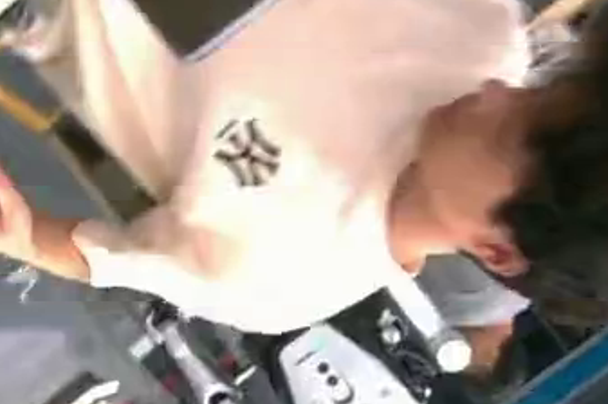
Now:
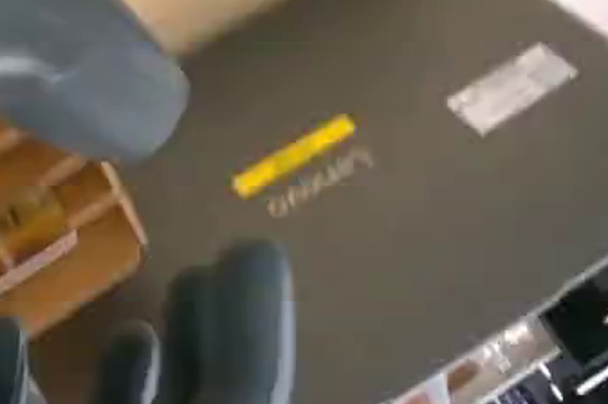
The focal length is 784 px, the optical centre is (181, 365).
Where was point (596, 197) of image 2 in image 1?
out of view
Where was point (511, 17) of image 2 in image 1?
out of view
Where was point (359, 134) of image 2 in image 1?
out of view
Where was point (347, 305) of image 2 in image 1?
out of view
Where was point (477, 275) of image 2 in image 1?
out of view
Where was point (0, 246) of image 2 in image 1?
out of view
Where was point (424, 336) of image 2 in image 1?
out of view
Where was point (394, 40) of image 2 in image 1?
out of view
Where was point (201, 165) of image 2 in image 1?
out of view
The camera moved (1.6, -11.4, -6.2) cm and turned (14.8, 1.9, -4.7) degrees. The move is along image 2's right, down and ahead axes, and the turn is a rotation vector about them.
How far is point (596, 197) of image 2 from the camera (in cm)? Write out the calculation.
Match in image 1: out of view, so can't triangulate
Depth ~ 36.8 cm
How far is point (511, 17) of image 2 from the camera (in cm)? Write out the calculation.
Match in image 1: out of view, so can't triangulate
Depth ~ 43.3 cm
